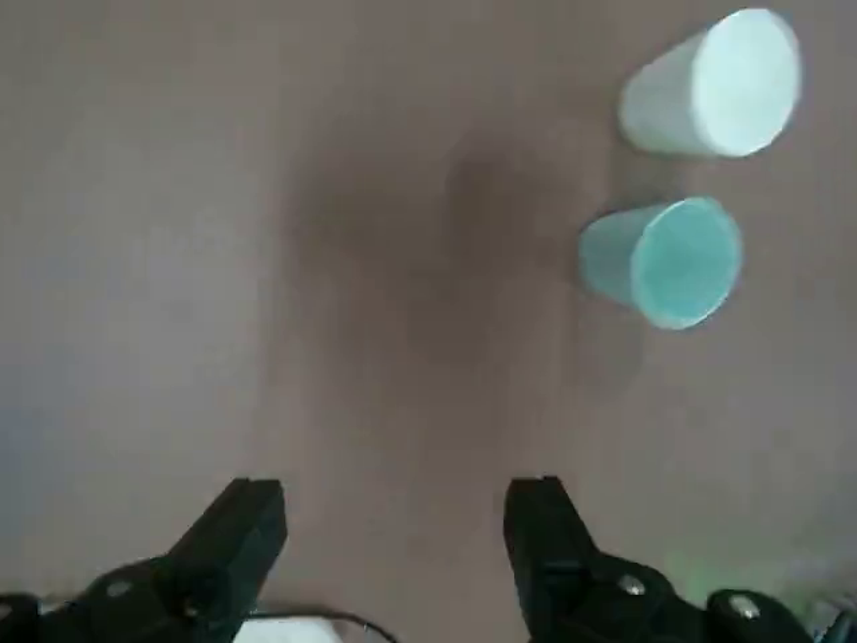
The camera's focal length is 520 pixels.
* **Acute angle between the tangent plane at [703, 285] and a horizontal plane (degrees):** 50°
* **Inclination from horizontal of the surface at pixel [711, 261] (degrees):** 53°
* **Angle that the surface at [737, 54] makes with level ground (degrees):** 3°
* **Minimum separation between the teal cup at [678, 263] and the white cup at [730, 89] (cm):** 2.5 centimetres
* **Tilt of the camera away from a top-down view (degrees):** 20°
